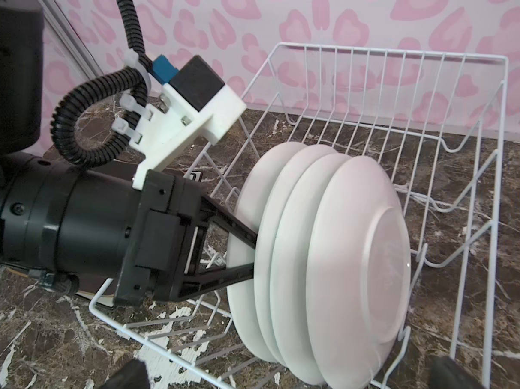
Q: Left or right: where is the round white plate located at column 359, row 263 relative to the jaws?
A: right
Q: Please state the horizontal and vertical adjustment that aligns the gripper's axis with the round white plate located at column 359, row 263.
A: 2.2 in to the right, 1.6 in down
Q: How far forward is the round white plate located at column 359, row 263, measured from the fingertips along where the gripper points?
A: about 4.3 in
